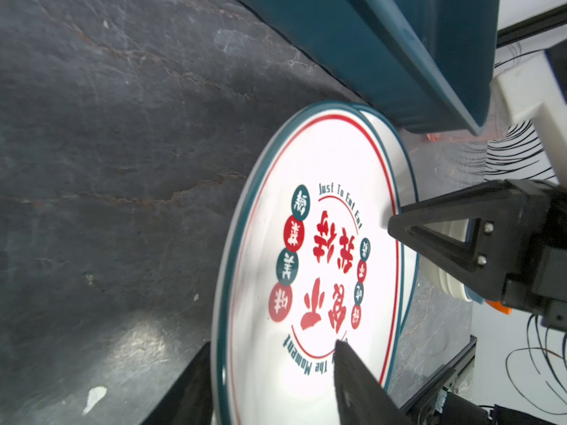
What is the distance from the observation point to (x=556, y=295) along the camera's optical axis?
0.134 meters

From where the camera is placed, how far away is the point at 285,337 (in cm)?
13.6

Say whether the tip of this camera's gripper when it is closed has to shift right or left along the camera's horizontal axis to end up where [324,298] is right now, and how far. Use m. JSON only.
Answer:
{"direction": "right", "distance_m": 0.032}

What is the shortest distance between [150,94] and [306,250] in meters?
0.116

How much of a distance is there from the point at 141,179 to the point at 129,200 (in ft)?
0.036

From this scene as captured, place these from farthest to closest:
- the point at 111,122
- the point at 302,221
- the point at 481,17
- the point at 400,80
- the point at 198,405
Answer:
the point at 481,17 → the point at 400,80 → the point at 302,221 → the point at 111,122 → the point at 198,405

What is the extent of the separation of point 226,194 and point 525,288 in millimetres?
187

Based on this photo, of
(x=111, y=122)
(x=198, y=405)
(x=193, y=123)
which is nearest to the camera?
(x=198, y=405)

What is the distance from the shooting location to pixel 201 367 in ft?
0.248

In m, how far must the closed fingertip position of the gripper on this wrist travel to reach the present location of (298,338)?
0.057

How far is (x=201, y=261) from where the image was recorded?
0.132 m

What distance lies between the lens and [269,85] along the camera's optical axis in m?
0.158

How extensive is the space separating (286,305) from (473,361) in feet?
2.390

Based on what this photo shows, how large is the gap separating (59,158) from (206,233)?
0.069m

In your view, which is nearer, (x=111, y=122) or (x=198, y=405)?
(x=198, y=405)

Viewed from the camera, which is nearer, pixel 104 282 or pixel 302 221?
pixel 104 282

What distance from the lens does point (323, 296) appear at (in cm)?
16.7

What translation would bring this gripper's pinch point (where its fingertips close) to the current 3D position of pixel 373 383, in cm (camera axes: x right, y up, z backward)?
(3.0, 0.5, 2.3)

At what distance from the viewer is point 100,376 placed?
10.3 cm

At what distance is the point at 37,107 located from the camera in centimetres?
8.8

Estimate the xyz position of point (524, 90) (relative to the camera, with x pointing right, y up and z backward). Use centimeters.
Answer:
(13.6, 6.5, -13.9)

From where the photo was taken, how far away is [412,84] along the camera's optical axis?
17.4 centimetres

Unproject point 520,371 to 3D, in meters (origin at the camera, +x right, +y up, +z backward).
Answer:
(0.546, -0.342, -0.556)

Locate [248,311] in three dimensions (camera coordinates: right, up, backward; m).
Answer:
(-0.017, -0.044, -0.113)

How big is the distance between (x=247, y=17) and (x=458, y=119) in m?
0.186

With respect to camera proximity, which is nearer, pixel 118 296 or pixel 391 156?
pixel 118 296

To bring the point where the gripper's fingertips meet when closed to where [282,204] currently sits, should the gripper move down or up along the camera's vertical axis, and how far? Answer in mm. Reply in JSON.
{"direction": "up", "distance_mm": 57}
